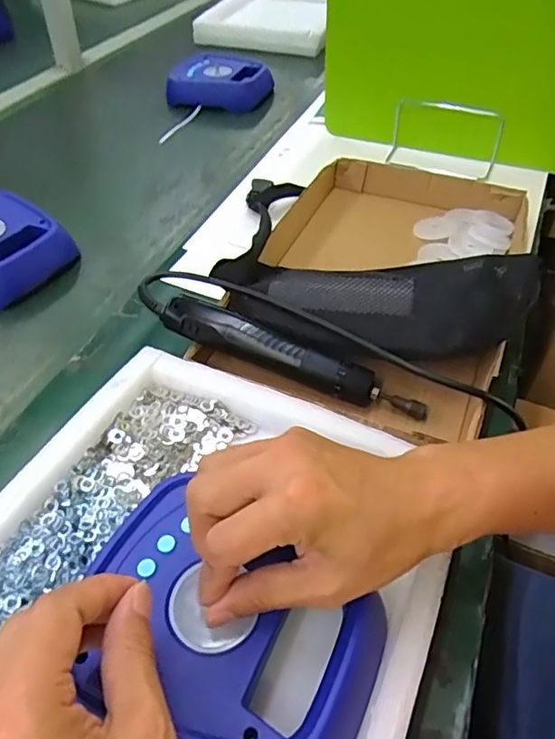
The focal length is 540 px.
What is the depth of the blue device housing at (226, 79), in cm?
96.5
